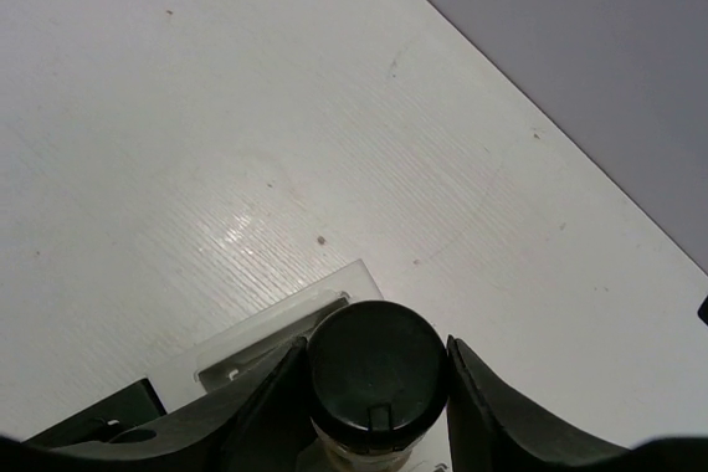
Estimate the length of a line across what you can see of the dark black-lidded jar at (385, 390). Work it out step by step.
Physical size ≈ 3.6 cm
Endpoints: (307, 390), (446, 390)
Apparent size = 446 - 307 = 139 px
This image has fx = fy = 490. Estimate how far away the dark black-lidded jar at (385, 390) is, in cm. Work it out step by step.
Distance from the camera = focal length * physical size / apparent size = 490 * 3.6 / 139 = 12.7 cm
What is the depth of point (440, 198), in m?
0.388
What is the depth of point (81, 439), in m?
0.197
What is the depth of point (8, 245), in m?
0.318
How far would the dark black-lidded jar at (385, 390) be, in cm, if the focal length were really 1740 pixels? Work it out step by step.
Distance from the camera = focal length * physical size / apparent size = 1740 * 3.6 / 139 = 45.1 cm
